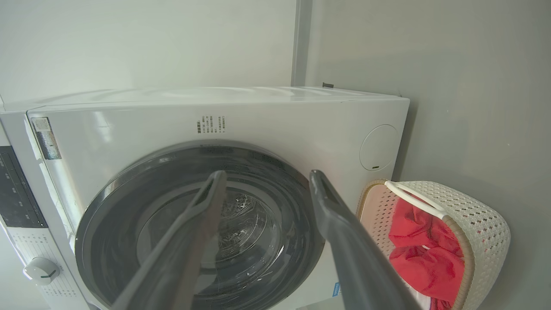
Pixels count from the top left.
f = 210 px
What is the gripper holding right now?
Nothing
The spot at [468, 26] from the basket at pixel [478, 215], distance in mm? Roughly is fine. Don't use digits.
three hundred thirty millimetres
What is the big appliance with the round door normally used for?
Washing clothes
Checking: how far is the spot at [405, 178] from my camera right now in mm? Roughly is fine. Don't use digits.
five hundred twenty-eight millimetres
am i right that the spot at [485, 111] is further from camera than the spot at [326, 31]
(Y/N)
N
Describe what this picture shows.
A gripper with two open dark fingers is in front of a white front-loading washing machine, with a white perforated basket of red cloth beside it.
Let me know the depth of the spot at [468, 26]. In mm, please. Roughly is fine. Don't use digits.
three hundred fifty-eight millimetres
